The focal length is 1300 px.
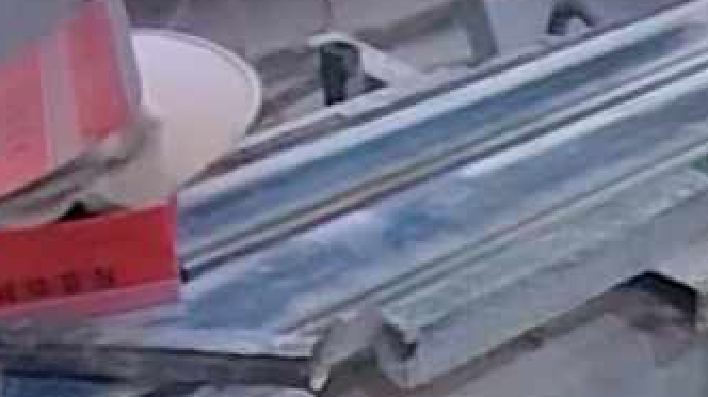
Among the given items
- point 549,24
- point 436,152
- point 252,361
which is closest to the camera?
point 252,361

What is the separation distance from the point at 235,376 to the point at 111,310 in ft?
0.48

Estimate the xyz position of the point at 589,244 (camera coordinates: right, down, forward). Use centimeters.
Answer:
(20.9, 4.0, 114.0)

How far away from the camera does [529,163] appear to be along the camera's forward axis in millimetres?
1305

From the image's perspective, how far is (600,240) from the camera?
1145 millimetres

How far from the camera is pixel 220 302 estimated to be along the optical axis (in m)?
1.11

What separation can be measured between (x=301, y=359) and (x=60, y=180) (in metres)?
0.24

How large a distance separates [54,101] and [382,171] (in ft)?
1.17

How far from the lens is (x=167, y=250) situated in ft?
3.47

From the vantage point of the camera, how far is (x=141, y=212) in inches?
40.74

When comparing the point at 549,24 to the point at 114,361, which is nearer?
the point at 114,361

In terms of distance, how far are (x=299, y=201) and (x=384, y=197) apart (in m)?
0.08

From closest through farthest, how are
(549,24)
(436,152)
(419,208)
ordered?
(419,208) < (436,152) < (549,24)

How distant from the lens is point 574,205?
122.1 cm

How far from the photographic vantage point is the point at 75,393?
998 mm

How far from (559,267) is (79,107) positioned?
419mm

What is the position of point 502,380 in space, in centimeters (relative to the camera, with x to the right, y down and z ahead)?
(14.2, 17.5, 123.3)

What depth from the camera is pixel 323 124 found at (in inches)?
55.44

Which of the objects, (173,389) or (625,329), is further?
(625,329)

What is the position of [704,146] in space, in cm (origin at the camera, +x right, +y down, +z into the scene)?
(35.2, -5.3, 128.8)

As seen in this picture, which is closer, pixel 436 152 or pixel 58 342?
pixel 58 342

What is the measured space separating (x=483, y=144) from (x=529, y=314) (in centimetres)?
32.0

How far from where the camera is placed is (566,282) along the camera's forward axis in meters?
1.10
